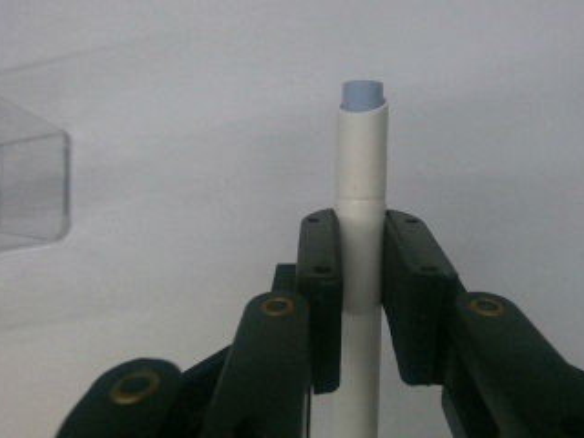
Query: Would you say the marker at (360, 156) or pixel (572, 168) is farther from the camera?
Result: pixel (572, 168)
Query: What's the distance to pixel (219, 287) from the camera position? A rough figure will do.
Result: about 0.18 m
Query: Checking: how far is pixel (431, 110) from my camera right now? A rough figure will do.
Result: about 0.17 m
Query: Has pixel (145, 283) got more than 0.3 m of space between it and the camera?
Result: no
